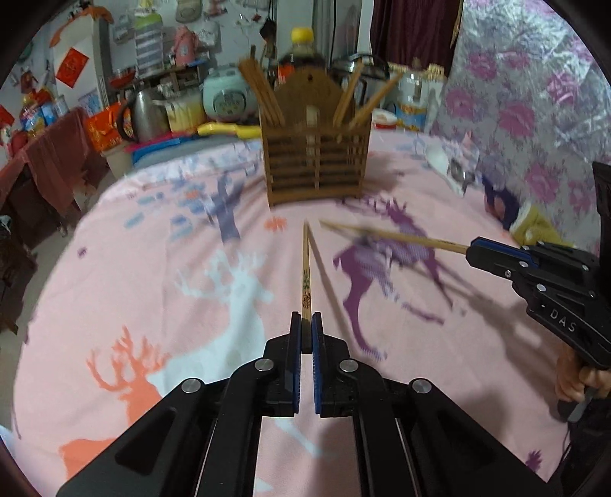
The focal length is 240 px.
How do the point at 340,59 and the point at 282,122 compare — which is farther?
the point at 340,59

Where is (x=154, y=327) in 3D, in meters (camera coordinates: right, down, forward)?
(-0.144, 0.064, 0.181)

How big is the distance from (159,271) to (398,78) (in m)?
0.359

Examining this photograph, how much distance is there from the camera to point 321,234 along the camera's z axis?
284 mm

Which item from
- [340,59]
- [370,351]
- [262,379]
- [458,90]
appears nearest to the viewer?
[262,379]

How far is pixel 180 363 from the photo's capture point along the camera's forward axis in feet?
0.527

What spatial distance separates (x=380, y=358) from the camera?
0.573 ft

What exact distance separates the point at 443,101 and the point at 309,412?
0.879 metres

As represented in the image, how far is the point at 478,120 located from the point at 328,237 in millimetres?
658

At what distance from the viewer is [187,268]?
235mm

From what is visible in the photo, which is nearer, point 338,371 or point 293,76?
point 338,371

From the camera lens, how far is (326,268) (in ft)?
0.799

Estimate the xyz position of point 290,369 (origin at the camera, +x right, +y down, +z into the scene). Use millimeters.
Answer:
(-5, 36, 72)

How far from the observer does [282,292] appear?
0.723 ft

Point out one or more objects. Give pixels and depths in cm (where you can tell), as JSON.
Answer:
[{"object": "wooden chopstick", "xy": [306, 275]}, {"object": "kettle", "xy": [143, 113], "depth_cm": 59.5}, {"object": "pink deer-print cloth", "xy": [153, 291], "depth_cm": 21.1}, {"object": "brown slatted wooden utensil holder", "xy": [315, 153], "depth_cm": 28.6}]

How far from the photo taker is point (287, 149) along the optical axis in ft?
0.905

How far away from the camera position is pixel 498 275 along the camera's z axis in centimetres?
12.7

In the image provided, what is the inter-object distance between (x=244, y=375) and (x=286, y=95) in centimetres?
33.6
